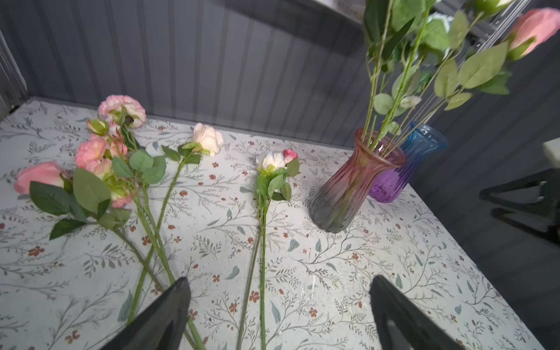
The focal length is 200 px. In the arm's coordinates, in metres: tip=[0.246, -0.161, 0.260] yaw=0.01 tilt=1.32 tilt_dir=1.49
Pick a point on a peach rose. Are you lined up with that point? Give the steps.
Peach rose: pixel (51, 174)
Where the gripper would land if lowered vertically: below the picture
Error right in the picture ≈ -0.303 m
Error up in the picture ≈ 0.197 m
Picture right, in the arm's axes = (cos(yaw), sin(yaw)) = (cos(0.01), sin(0.01)) = (1.000, 0.010)
Picture up, in the arm's axes = (-sin(yaw), cos(yaw)) = (-0.010, 1.000)
Move = error right × picture right + error up × picture up = -0.303 × (1.000, 0.010) + 0.197 × (-0.010, 1.000) = (-0.305, 0.194) m
Goal = tip + move = (0.246, -0.161) + (-0.305, 0.194) = (-0.059, 0.033) m
Distance to move = √((-0.305)² + 0.194²) = 0.361 m
Lined up (within 0.02 m)? 0.361 ≥ 0.02, so no
